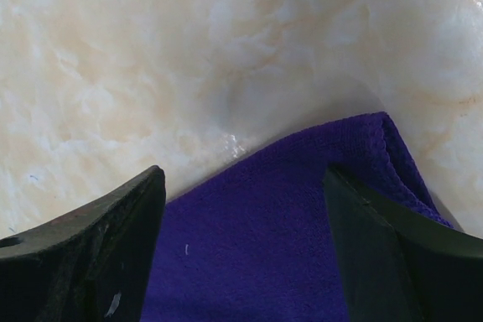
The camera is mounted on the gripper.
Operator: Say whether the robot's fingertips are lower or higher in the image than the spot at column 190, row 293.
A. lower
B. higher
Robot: B
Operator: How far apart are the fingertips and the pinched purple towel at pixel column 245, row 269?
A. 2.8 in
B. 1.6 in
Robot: A
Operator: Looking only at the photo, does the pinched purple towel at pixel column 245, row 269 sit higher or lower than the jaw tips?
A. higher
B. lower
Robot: B
